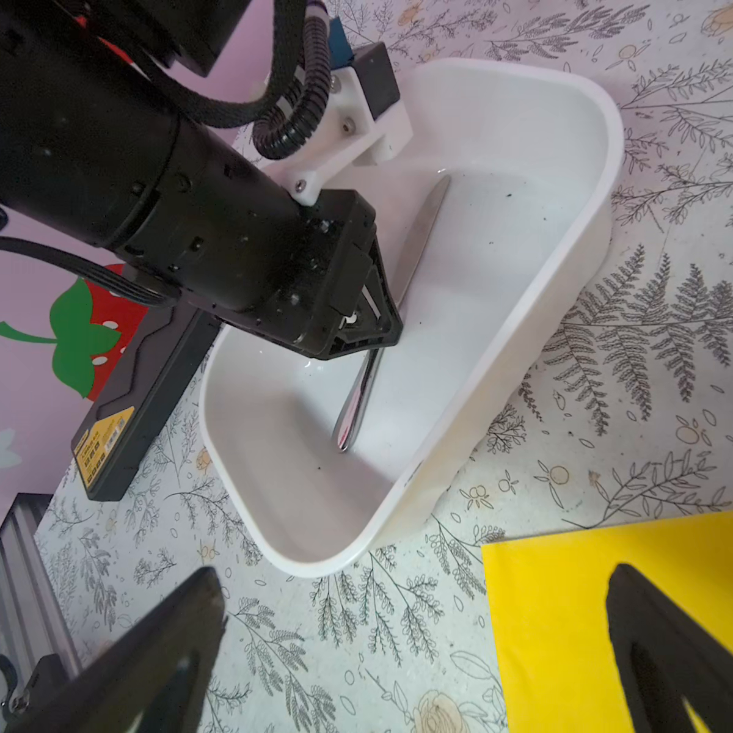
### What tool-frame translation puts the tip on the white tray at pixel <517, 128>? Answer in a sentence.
2.3 inches right, 3.6 inches up and 7.5 inches forward to get there.

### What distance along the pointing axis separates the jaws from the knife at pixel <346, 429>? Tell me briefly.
About 6.2 inches, forward only.

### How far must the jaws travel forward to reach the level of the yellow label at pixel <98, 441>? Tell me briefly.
Approx. 9.7 inches.

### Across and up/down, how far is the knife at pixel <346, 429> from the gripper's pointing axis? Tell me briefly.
The gripper should go 1.6 inches left and 2.8 inches down.

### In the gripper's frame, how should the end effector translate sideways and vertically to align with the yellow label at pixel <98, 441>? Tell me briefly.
Shift 11.3 inches left and 5.8 inches down.

